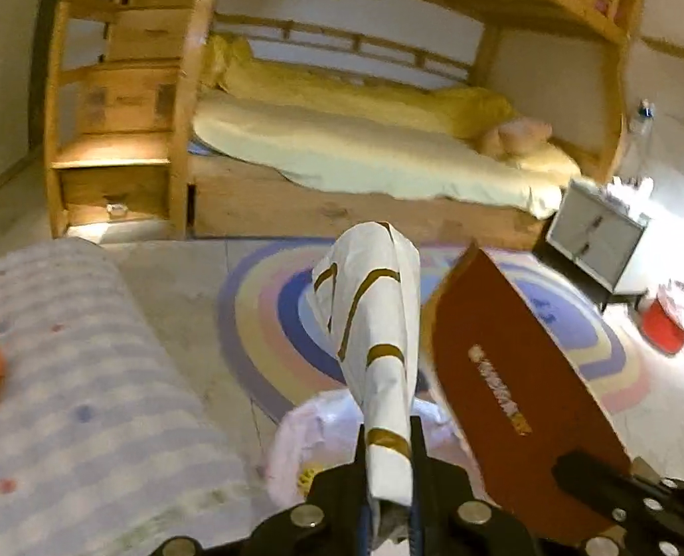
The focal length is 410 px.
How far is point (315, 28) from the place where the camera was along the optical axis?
7.342 feet

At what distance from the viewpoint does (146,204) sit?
130.8 centimetres

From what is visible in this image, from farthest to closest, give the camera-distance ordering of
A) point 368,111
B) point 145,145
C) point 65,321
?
point 368,111, point 145,145, point 65,321

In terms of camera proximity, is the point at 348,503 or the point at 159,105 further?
the point at 159,105

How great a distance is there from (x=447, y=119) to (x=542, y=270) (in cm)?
122.6

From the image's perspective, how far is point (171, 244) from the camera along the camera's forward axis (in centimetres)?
124.6

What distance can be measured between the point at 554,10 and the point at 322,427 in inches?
85.73

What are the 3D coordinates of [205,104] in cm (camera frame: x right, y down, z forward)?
(-48.3, -61.6, 129.2)

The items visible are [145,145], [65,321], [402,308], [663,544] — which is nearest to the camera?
[663,544]

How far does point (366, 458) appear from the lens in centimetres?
8.9

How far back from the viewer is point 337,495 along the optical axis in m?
0.08

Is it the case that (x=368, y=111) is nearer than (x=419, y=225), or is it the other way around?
(x=419, y=225)

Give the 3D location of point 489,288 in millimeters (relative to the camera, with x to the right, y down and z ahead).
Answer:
(71, 4, 188)

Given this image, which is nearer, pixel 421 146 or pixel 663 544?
pixel 663 544

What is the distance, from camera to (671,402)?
1007 millimetres

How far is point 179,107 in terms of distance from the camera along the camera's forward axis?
1.06 m

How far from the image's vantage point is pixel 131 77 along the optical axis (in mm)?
1241

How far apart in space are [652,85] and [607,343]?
135.1 centimetres

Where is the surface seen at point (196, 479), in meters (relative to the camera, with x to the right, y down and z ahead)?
(-0.081, 0.104, 0.189)

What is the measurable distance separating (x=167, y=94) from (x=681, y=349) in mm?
2364

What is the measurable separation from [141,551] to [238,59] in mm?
2120

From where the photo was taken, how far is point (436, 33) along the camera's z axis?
2.45 meters

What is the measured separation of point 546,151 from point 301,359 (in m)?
1.74
